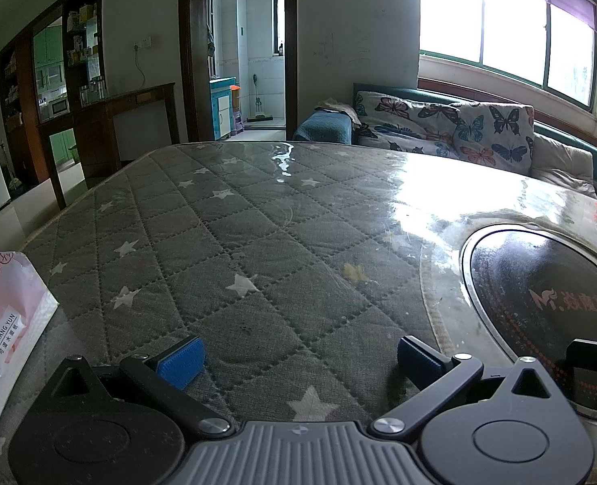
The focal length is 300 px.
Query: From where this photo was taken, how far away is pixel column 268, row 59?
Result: Estimated at 3.630 m.
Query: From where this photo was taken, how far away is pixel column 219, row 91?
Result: Estimated at 2.816 m.
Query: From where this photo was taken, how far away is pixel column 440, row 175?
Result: Estimated at 0.398 m.
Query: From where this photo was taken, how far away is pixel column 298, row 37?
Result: Estimated at 1.644 m.
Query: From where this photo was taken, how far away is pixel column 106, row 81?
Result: Estimated at 1.976 m.
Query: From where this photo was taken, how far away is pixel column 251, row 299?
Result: Estimated at 0.197 m.
